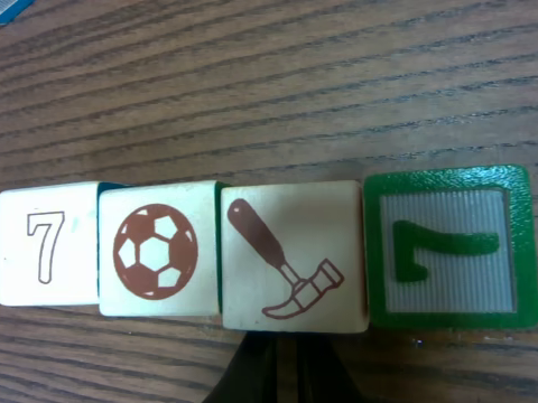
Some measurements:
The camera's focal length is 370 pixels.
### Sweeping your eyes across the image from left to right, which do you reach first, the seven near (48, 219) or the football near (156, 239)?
the seven

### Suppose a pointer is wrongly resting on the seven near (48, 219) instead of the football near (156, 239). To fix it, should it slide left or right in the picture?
right

